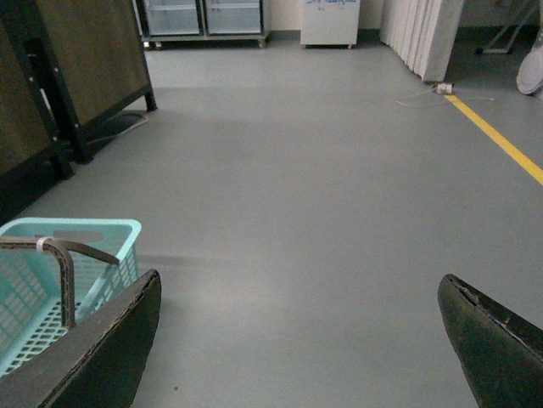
Input: Which has more distance from the camera: the surface at (498, 372) or the surface at (268, 339)?
Output: the surface at (268, 339)
Input: Which one is more in the foreground, the surface at (45, 41) or the surface at (501, 378)?
Output: the surface at (501, 378)
Input: Find the distance between the surface at (105, 393) and the camera. Report lengths in centimetres.
Output: 7.2cm
Input: Of the surface at (215, 313) and the surface at (137, 381), is the latter farther from the camera?
Output: no
